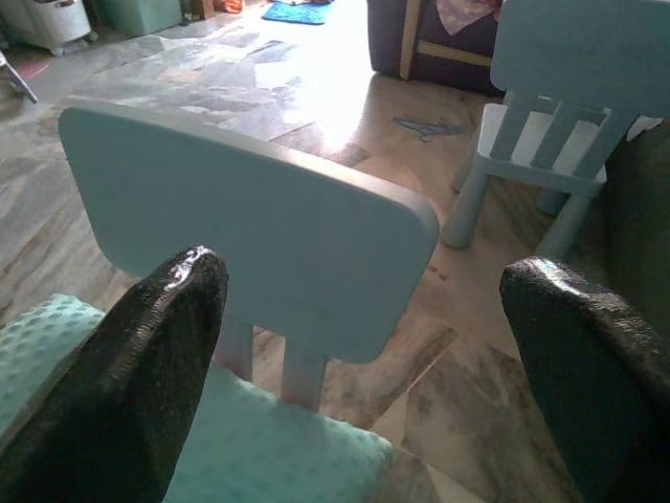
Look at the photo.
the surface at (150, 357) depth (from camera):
6 centimeters.
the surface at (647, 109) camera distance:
80 centimeters.
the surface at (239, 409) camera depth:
38 centimeters.
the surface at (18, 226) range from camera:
117 centimeters.
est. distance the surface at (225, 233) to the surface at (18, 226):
110 centimeters.
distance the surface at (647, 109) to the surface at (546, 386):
94 centimeters.
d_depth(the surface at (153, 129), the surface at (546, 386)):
28 centimeters.
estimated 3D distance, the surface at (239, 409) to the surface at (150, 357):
35 centimeters.
